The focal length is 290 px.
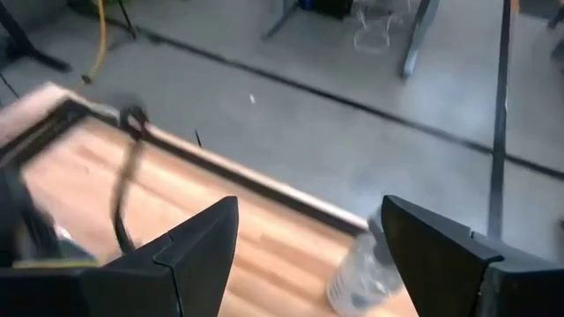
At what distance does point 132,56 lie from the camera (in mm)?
2313

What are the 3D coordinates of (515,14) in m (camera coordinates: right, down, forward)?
(2.349, -1.483, 2.911)

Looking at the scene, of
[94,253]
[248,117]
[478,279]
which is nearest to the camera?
[478,279]

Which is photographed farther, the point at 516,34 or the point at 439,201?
the point at 516,34

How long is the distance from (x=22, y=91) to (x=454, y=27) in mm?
3658

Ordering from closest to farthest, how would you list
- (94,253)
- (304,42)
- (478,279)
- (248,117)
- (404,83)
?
1. (478,279)
2. (94,253)
3. (248,117)
4. (404,83)
5. (304,42)

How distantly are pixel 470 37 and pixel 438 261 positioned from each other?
10.708 ft

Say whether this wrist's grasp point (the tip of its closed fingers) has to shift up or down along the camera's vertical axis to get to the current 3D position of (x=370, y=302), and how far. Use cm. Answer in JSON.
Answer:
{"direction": "down", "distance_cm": 16.0}

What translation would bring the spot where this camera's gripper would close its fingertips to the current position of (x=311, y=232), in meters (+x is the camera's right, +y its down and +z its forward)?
(0.037, 0.120, 0.436)

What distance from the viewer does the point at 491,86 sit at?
221.2cm

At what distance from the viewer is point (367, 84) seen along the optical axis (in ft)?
7.190

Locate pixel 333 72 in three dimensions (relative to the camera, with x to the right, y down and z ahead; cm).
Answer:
(37.1, -68.3, 226.3)

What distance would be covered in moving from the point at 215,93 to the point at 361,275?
1949mm

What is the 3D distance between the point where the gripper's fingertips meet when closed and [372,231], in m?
0.202

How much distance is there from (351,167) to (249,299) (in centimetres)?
132.6

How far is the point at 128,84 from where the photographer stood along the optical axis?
2.105m

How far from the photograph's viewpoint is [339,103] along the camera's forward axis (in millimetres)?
2052

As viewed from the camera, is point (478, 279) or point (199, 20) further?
point (199, 20)

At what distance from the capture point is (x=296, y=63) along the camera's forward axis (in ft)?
7.607

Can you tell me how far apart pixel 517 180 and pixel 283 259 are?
1817 mm

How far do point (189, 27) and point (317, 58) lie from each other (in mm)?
1219

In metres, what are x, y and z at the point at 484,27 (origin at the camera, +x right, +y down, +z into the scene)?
(1.914, -1.274, 2.749)

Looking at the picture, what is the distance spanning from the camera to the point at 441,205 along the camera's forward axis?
5.146ft

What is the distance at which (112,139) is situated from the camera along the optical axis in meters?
0.664

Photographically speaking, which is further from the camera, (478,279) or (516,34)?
(516,34)

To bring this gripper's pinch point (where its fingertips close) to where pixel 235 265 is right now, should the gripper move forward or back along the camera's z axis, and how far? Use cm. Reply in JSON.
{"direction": "forward", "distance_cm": 39.5}

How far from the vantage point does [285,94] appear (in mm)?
2094
